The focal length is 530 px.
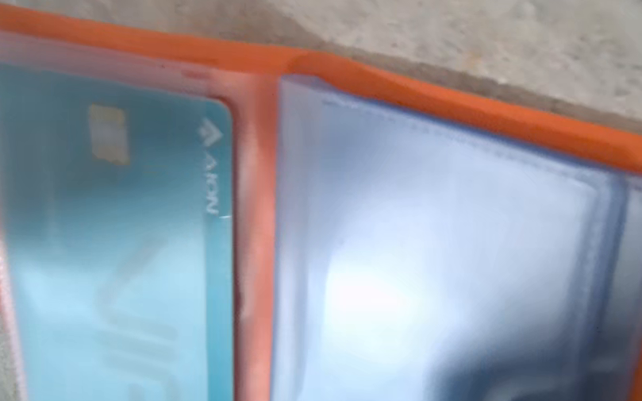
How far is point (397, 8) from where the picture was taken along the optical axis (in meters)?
0.09

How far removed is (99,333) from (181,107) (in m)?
0.06

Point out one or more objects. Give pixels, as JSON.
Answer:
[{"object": "clear sleeves", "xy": [454, 282]}]

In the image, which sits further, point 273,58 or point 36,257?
point 36,257

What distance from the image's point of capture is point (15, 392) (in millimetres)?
263

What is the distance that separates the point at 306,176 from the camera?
0.345 feet

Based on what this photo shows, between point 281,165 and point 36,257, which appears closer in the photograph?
point 281,165

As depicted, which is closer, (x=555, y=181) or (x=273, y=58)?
(x=555, y=181)

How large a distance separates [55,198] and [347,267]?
65 millimetres

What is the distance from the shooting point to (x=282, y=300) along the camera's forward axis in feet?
0.39

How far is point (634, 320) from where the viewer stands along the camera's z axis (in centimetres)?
7.4

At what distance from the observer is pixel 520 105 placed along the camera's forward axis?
0.08 meters

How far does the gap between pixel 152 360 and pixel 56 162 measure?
1.80 inches

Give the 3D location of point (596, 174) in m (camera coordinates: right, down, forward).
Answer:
(0.040, -0.003, 0.071)

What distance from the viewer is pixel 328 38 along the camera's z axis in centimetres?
10.4

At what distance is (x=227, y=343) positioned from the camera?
127mm

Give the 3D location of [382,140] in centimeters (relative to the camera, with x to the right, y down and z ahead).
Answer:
(1.1, -1.0, 9.3)

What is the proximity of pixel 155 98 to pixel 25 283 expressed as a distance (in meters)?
0.06
